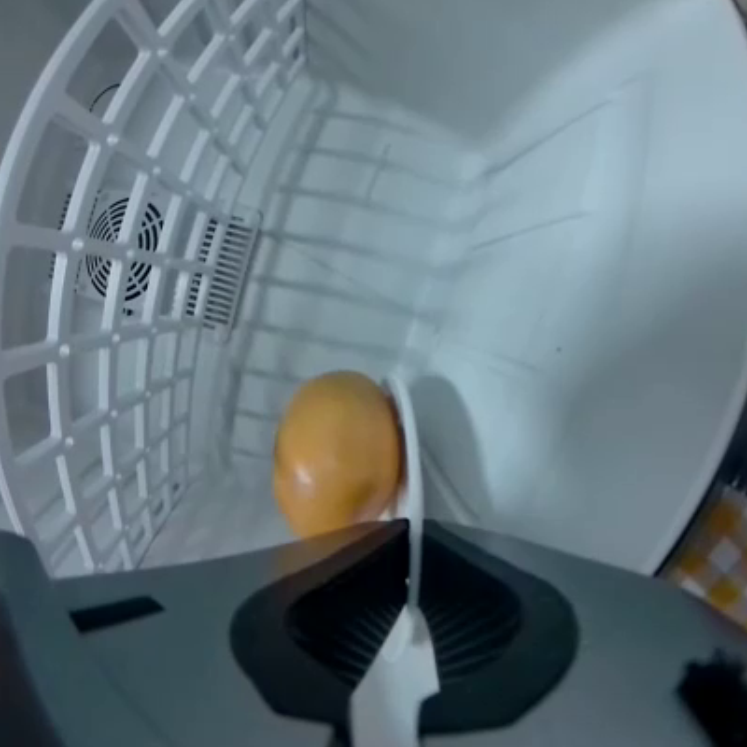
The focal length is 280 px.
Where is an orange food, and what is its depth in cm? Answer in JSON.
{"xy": [335, 449], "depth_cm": 9.8}
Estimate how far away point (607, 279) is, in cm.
8.2
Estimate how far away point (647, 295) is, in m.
0.07
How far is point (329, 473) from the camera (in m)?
0.10
